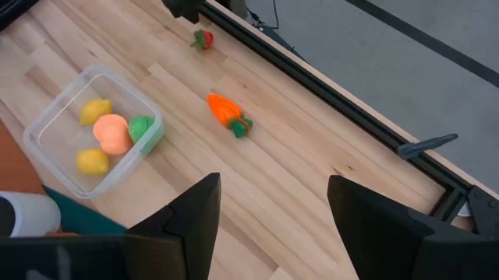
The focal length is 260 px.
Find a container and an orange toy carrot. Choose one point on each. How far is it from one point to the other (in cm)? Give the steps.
Container: pixel (56, 137), depth ~ 45.8 cm
Orange toy carrot: pixel (228, 112), depth ~ 40.6 cm
Difference in the image plane ~ 31.8 cm
Depth difference = 45.8 - 40.6 = 5.2 cm
Straight-line distance = sqrt(difference in the image plane**2 + depth difference**2) = sqrt(31.8**2 + 5.2**2) = 32.2 cm
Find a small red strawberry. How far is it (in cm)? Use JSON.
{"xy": [203, 36], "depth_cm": 45.9}
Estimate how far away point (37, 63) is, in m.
0.510
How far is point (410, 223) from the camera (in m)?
0.066
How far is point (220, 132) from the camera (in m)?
0.432
